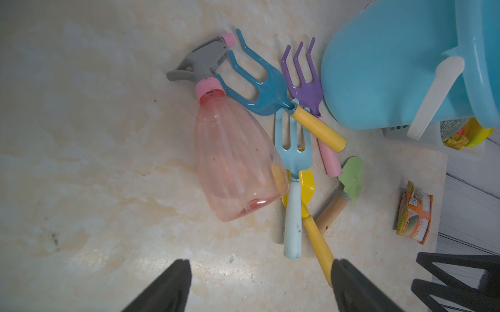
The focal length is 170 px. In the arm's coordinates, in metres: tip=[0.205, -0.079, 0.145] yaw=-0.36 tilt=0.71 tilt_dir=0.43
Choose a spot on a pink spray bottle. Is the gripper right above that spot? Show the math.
Pink spray bottle: pixel (242, 172)
Going straight down, the gripper lands at: (198, 210)
Error right in the image ≈ 0.019 m
Error up in the image ≈ 0.044 m
Image right, in the arm's axes = (cos(yaw), sin(yaw)) = (cos(-0.36), sin(-0.36)) = (0.936, -0.352)
Image up, in the arm's axes = (-sin(yaw), cos(yaw)) = (0.352, 0.936)
Move = error right × image right + error up × image up = 0.019 × (0.936, -0.352) + 0.044 × (0.352, 0.936) = (0.033, 0.034) m
Goal = tip + move = (0.205, -0.079) + (0.033, 0.034) = (0.238, -0.045) m
Distance to move = √(0.033² + 0.034²) = 0.047 m
Lined up (within 0.02 m)? 0.047 ≥ 0.02, so no
